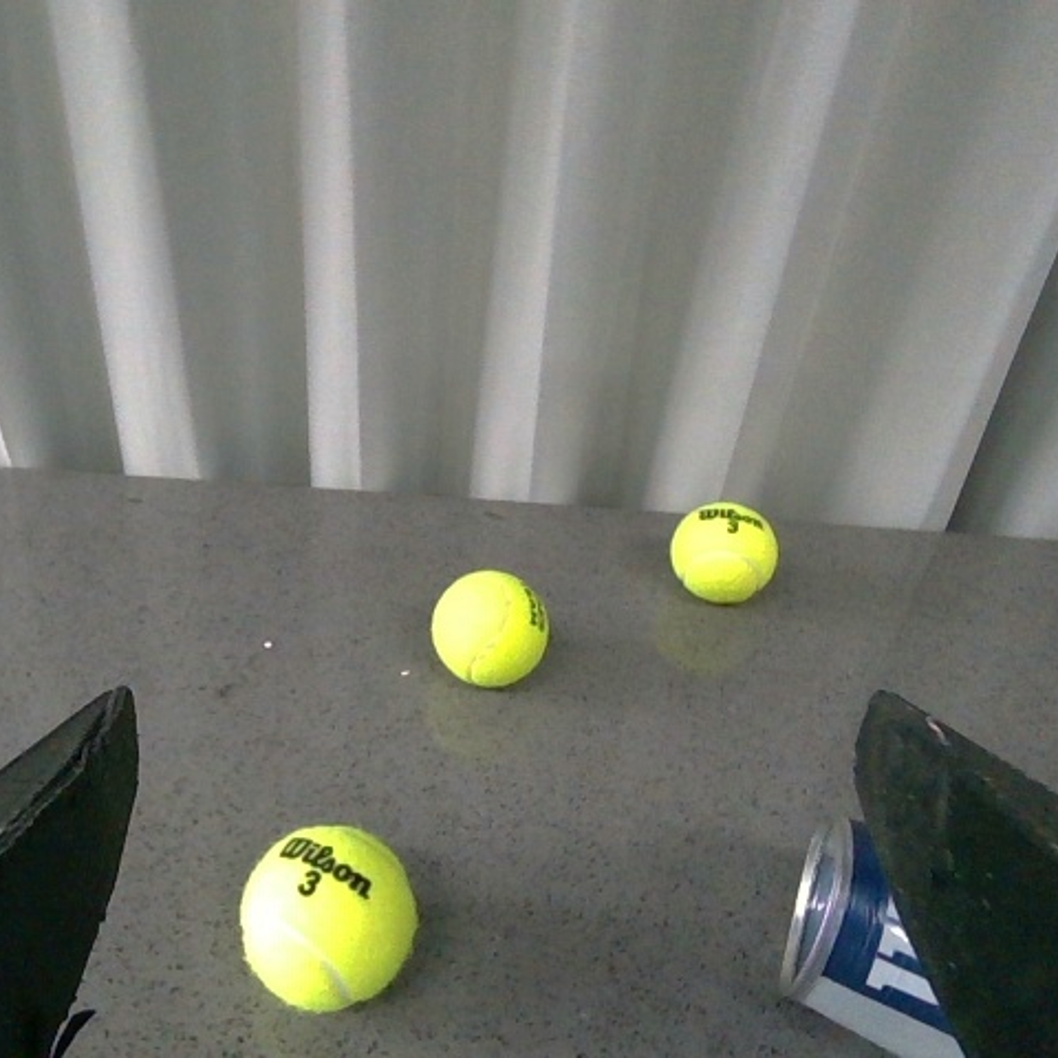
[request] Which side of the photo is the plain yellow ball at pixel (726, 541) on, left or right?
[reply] right
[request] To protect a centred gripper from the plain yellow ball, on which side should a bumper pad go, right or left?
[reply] right
